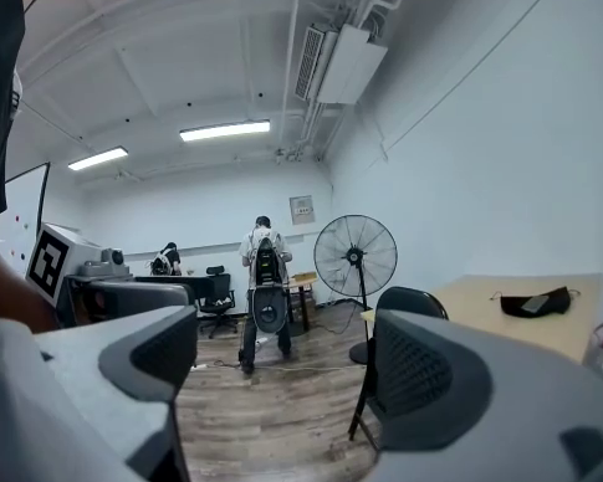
- Quick one: the point at x=210, y=116 nearer the lens than the point at x=259, y=82? (Y/N)
- N
- distance from camera to the point at x=386, y=221 (metres)? Use a full sentence.
- Along the camera's viewing axis, the point at x=386, y=221 is 2.43m out.
- The point at x=384, y=142 is how far from the camera (metres)? Use a full sentence.
- Along the camera's viewing axis, the point at x=384, y=142 is 2.07m out.
- nearer the camera? the point at x=302, y=336 or the point at x=208, y=220
Use a full sentence.
- Of the point at x=302, y=336 and the point at x=208, y=220, the shallower in depth is the point at x=302, y=336.
- How far back from the lens is the point at x=291, y=68 (metres)? Tell me briefly.
- The point at x=291, y=68 is at a depth of 1.86m.
- Estimate the real-world distance between the point at x=386, y=221 and the point at x=302, y=336. (in metres) Use a full sentence.
- As the crow flies, the point at x=386, y=221 to the point at x=302, y=336 is 1.94m.
